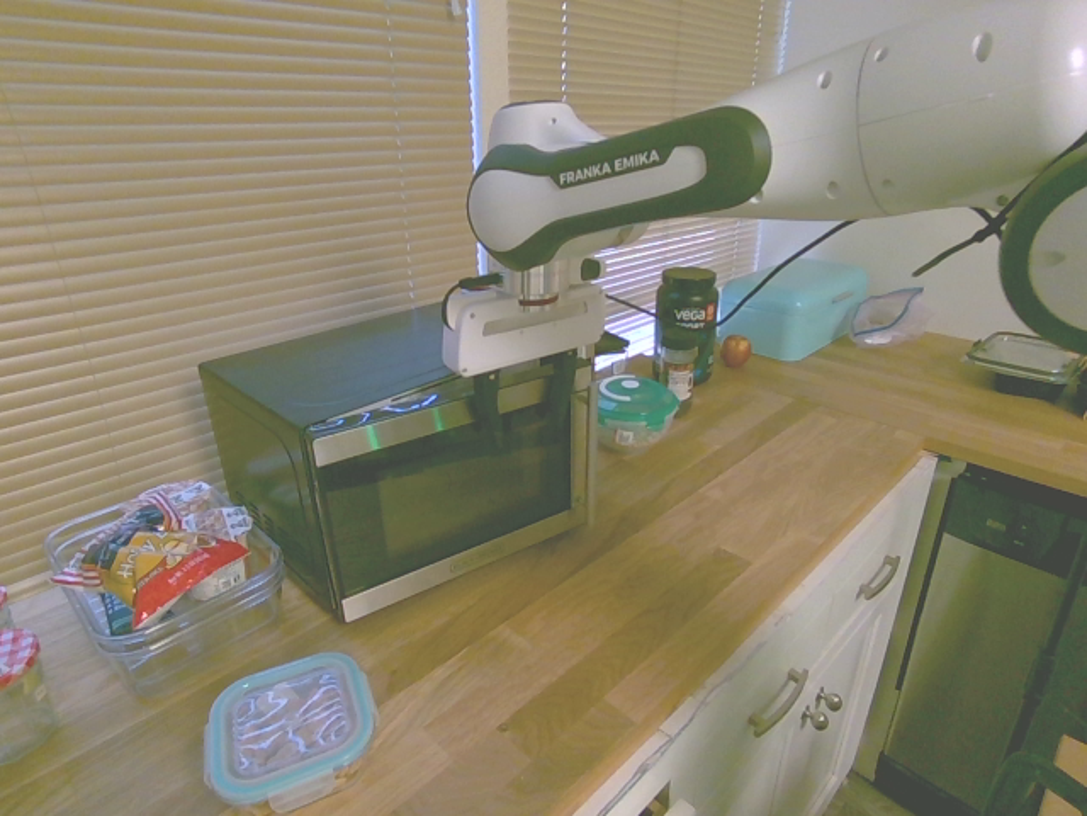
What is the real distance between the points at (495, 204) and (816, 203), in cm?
23.2
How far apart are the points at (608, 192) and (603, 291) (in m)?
0.278
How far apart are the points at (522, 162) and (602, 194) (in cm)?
7.5
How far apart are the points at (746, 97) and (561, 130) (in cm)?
22.0
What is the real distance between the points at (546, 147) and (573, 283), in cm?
17.5
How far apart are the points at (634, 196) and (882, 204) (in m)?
0.155
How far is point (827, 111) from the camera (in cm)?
40.3
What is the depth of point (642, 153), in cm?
45.1
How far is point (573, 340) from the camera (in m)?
0.758
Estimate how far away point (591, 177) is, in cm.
47.8
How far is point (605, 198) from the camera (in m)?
0.478
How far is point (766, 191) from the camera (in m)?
0.430
